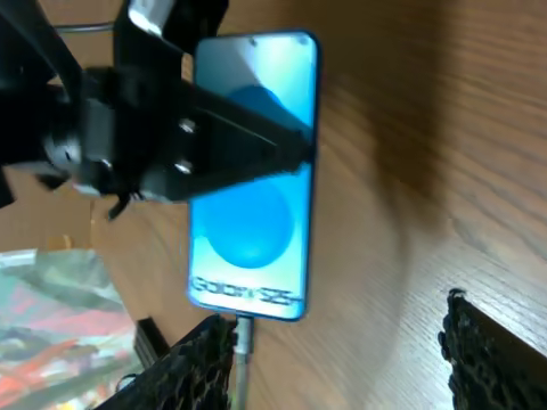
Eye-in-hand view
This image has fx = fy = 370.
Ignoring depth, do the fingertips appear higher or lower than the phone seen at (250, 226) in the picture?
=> Lower
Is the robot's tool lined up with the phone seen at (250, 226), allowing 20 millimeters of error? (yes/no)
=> No
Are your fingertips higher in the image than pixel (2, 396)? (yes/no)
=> Yes
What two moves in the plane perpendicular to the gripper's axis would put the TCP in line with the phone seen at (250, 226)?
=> 0.041 meters to the left and 0.026 meters down
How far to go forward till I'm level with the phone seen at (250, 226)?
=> 0.110 meters
